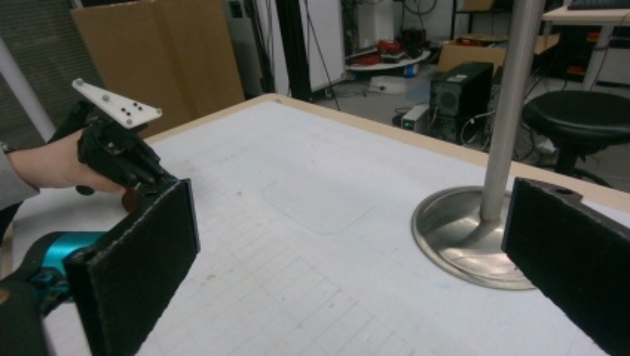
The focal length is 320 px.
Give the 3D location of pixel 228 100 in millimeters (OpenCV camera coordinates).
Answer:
(-616, -564, 2312)

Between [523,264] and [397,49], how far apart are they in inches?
136.70

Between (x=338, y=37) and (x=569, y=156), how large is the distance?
2241mm

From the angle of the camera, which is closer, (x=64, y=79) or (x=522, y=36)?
(x=522, y=36)

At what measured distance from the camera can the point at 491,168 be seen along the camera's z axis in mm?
283

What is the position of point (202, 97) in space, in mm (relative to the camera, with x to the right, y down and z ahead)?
(-755, -555, 2187)

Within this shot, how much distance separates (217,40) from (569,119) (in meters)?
1.968

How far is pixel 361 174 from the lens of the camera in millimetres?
440

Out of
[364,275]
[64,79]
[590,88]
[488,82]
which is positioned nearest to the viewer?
[364,275]

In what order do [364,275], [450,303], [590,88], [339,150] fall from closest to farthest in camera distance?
[450,303] < [364,275] < [339,150] < [590,88]

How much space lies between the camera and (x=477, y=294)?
0.262m

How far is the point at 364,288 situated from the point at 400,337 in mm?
52

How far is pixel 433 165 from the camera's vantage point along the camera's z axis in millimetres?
436

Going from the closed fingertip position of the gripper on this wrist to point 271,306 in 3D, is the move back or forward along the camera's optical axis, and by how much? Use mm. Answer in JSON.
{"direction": "forward", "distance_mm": 168}

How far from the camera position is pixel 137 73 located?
6.248 ft

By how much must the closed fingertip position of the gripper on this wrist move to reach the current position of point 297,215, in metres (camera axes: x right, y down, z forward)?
(-0.028, 0.036, 0.271)

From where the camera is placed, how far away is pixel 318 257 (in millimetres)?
321

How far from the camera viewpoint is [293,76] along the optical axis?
61.86 inches

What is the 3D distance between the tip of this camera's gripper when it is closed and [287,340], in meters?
0.185

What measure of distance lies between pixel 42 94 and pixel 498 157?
306.5cm

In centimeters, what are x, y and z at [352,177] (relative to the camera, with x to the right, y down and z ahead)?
(5.3, -0.2, 43.8)

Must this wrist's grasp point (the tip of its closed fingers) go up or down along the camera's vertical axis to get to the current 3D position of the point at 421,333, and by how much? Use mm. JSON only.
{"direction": "down", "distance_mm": 108}

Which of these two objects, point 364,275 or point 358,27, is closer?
point 364,275

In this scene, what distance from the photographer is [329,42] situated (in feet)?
9.167

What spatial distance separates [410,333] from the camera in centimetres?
24.2

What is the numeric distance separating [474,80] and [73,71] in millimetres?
2773

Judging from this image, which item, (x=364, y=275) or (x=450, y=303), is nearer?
(x=450, y=303)
